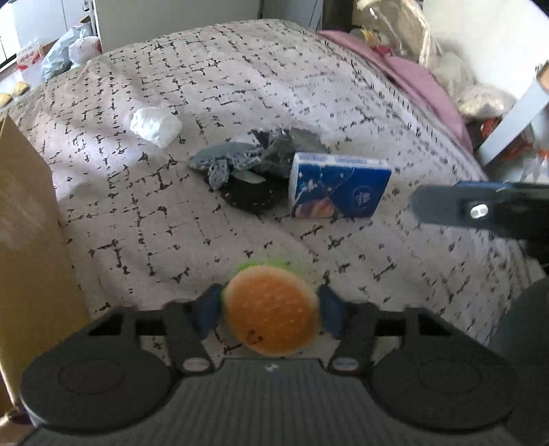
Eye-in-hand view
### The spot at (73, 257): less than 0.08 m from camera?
No.

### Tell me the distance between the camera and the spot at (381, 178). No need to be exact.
0.17 m.

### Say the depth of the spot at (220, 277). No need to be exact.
0.16 m.

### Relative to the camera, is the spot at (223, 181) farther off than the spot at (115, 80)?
No.

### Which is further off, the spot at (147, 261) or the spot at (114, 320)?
The spot at (147, 261).

